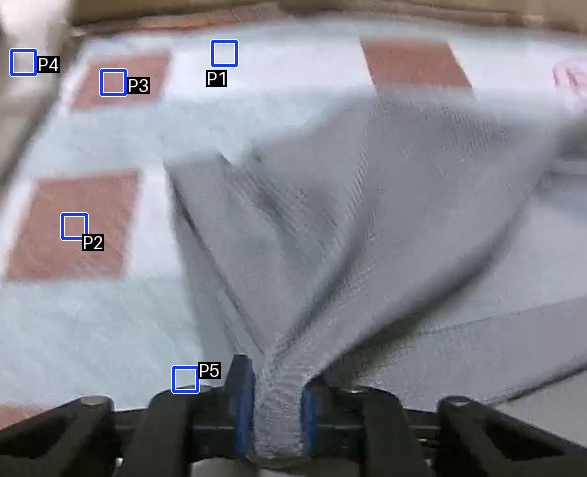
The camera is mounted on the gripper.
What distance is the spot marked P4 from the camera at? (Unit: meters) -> about 0.235 metres
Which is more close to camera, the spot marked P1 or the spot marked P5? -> the spot marked P5
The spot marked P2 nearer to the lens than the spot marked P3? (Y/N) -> Y
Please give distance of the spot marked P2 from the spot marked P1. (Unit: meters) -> about 0.176 metres
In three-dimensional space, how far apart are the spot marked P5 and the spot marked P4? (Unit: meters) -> about 0.205 metres
